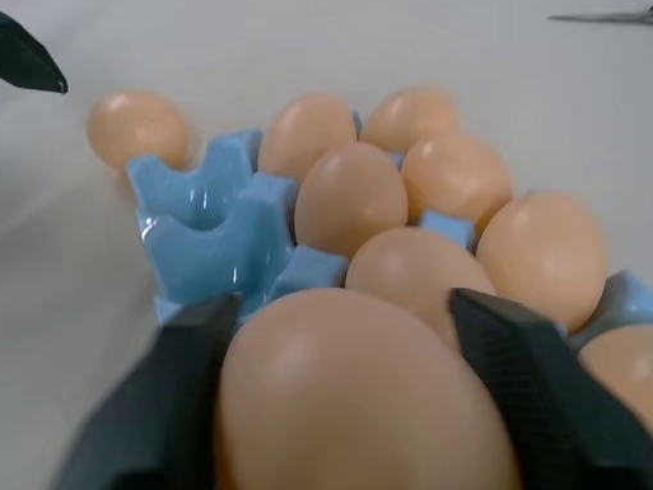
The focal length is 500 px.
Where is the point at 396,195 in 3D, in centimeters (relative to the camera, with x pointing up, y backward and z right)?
(1.6, -16.8, 2.3)

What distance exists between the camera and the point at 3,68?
229 mm

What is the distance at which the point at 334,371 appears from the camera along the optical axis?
68 mm

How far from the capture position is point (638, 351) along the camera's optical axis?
0.124 metres

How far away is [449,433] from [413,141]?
0.156m

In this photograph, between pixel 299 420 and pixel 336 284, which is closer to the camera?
pixel 299 420

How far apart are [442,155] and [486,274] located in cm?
4.5

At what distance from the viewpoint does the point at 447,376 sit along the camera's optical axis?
0.071 m

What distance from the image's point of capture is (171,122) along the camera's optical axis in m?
0.244

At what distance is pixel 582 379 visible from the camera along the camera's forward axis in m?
0.065

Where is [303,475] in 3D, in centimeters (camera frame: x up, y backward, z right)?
(-2.9, -6.1, -0.3)

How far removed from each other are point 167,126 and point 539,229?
0.173m

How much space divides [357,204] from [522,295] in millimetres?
58

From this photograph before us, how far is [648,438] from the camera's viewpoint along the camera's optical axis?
6.0 centimetres

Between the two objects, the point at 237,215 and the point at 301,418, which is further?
the point at 237,215

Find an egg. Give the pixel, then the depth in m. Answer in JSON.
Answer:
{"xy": [364, 438], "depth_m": 0.062}

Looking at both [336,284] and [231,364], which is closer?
[231,364]

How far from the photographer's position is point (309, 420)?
0.064 metres
